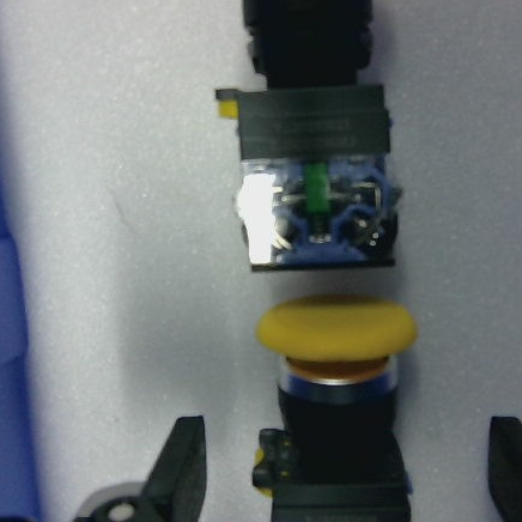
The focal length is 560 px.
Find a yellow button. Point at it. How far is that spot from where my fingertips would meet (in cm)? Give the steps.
Where the fingertips would meet: at (353, 436), depth ≈ 16.0 cm
Yellow button: at (333, 327), depth ≈ 13.2 cm
Forward = object depth − fingertip depth = 13.2 − 16.0 = -2.8 cm
Right of the fingertips ≈ -0.7 cm
Down from the fingertips ≈ -3.6 cm
Distance = √(forward² + right² + down²) = √((-2.8)² + (-0.7)² + (-3.6)²) = 4.6 cm
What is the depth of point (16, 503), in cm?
15.2
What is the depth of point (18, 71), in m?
0.149
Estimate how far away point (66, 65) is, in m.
0.149
